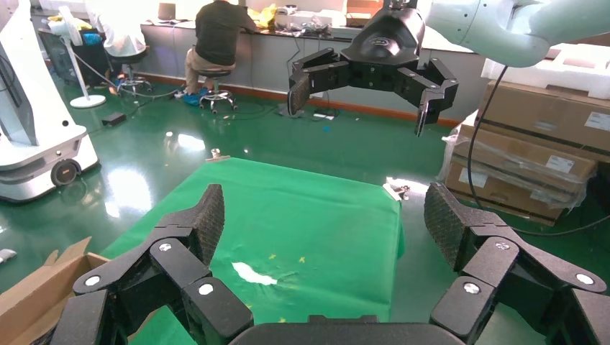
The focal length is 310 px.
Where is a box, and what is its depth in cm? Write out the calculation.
Location: (557, 118)
Opposite edges: (544, 145), (560, 89)
Size in the image = sqrt((560 - 544)**2 + (145 - 89)**2) = 58 px
Real size ~ 28.7 cm
Distance from the camera = focal length * real size / size in the image = 310 * 28.7 / 58 = 153.4 cm
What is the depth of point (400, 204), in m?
0.81
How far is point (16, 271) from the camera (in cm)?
140.8
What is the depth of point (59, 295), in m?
0.55
